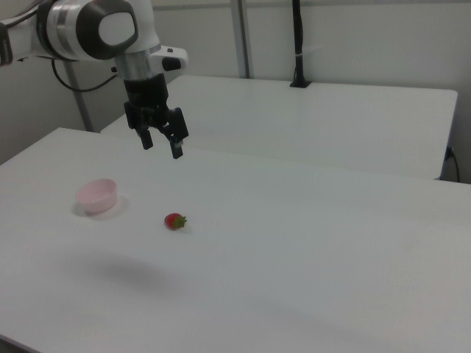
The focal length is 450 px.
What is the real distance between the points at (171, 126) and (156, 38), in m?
0.16
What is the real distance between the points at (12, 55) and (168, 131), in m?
0.29
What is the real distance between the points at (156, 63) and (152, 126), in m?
0.14
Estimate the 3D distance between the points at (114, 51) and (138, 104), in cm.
13.6
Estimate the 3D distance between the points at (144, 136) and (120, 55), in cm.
19.6
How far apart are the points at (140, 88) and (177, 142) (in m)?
0.12
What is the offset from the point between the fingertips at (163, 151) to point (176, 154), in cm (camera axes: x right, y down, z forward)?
3.3, 0.7, -4.1
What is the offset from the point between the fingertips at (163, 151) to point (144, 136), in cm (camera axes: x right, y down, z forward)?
-4.1, -3.3, 0.9
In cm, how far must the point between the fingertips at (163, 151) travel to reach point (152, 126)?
6.3
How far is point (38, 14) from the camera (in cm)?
71.7
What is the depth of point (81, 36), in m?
0.67
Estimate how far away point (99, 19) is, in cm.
67.3
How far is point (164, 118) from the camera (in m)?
0.85
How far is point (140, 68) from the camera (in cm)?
78.5
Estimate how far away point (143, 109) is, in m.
0.87
